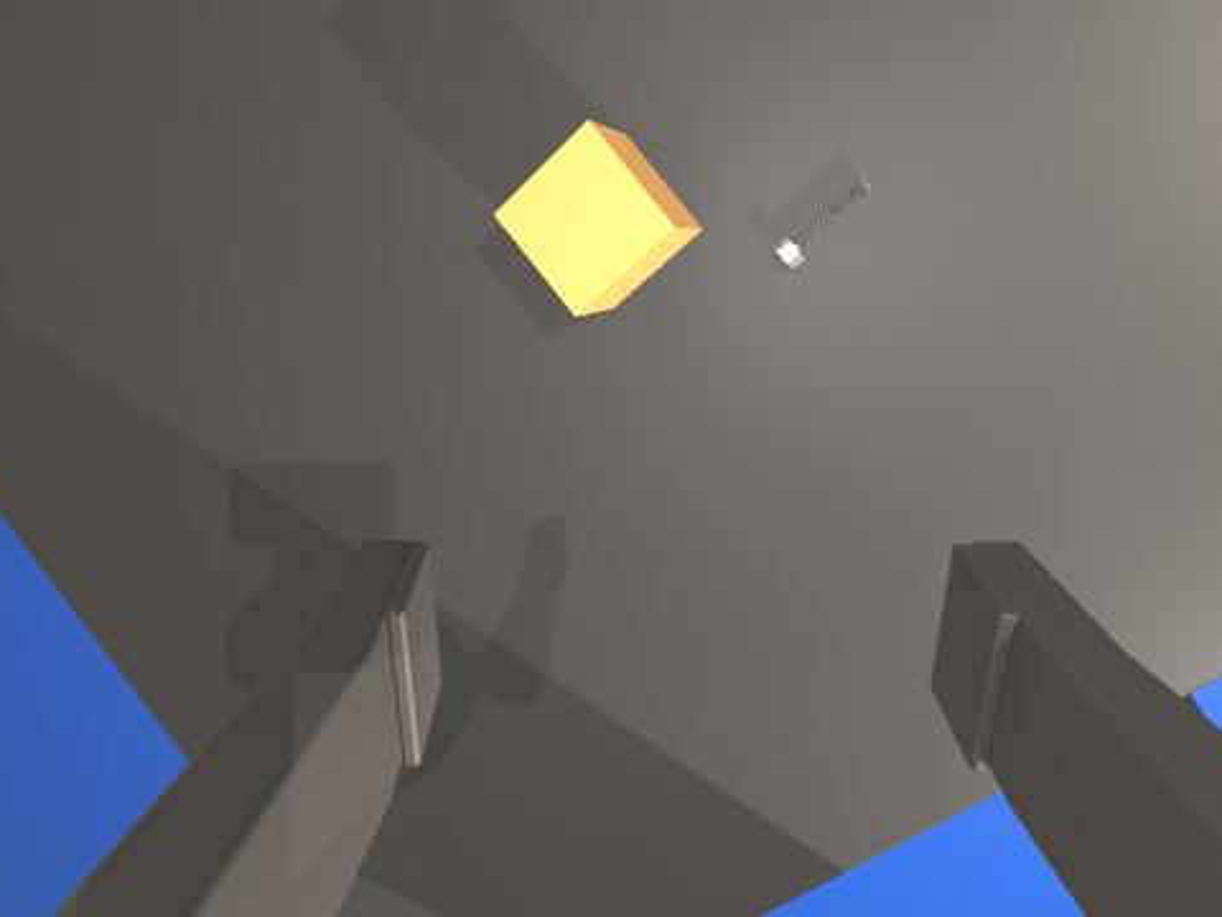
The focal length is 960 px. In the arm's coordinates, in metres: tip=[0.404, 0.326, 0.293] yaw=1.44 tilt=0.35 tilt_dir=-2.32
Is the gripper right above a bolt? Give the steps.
Bolt: pixel (798, 245)
Spot straight below the gripper: (830, 375)
Offset right in the image ≈ -0.013 m
Offset up in the image ≈ 0.048 m
Image right, in the arm's axes = (cos(yaw), sin(yaw)) = (cos(1.44), sin(1.44)) = (0.130, 0.991)
Image up, in the arm's axes = (-sin(yaw), cos(yaw)) = (-0.991, 0.130)
Move = offset right * image right + offset up * image up = -0.013 * (0.130, 0.991) + 0.048 * (-0.991, 0.130) = (-0.049, -0.007) m
Target = tip + move = (0.404, 0.326) + (-0.049, -0.007) = (0.355, 0.319) m
Length of the move = sqrt((-0.049)^2 + (-0.007)^2) = 0.049 m
Lined up (within 0.02 m)? 0.049 >= 0.02, so no
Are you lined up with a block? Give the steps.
Block: pixel (596, 220)
Spot straight below the gripper: (830, 375)
Offset right in the image ≈ -0.077 m
Offset up in the image ≈ 0.056 m
Image right, in the arm's axes = (cos(yaw), sin(yaw)) = (cos(1.44), sin(1.44)) = (0.130, 0.991)
Image up, in the arm's axes = (-sin(yaw), cos(yaw)) = (-0.991, 0.130)
Move = offset right * image right + offset up * image up = -0.077 * (0.130, 0.991) + 0.056 * (-0.991, 0.130) = (-0.066, -0.069) m
Target = tip + move = (0.404, 0.326) + (-0.066, -0.069) = (0.338, 0.257) m
Length of the move = sqrt((-0.066)^2 + (-0.069)^2) = 0.095 m
Lined up (within 0.02 m)? 0.095 >= 0.02, so no
